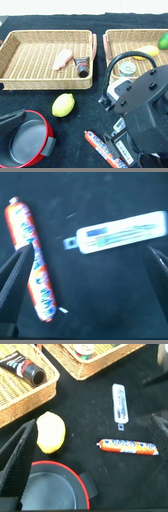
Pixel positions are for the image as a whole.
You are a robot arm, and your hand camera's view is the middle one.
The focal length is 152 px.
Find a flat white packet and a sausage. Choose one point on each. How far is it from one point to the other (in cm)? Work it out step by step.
Flat white packet: at (120, 231), depth ~ 21.7 cm
Sausage: at (39, 274), depth ~ 20.3 cm
Gap across the image ~ 12.7 cm
Depth gap = 21.7 - 20.3 = 1.4 cm
Total distance = sqrt(gap across the image**2 + depth gap**2) = sqrt(12.7**2 + 1.4**2) = 12.8 cm
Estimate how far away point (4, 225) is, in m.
0.209
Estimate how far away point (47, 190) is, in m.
0.204
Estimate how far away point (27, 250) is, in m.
0.115
